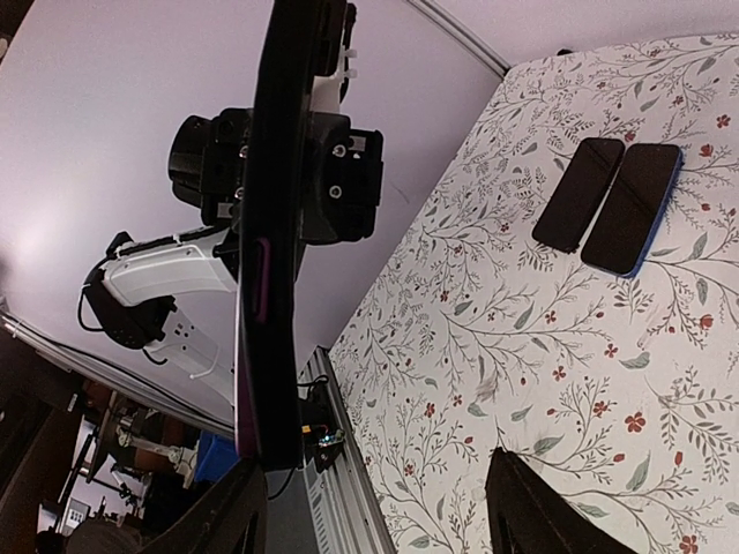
To set a cup down right next to the floral cloth at (486, 341), which side of the image should it go on, left or right?
[a] right
[b] left
Answer: [a] right
Suppose the picture were reflected as in a mirror. Where would the phone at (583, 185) sit relative to the gripper, left or right?
[a] left
[b] right
Answer: [a] left
Would a rule saying the gripper must be to the right of the phone, in the camera's view, be satisfied?
[a] no
[b] yes
Answer: [a] no
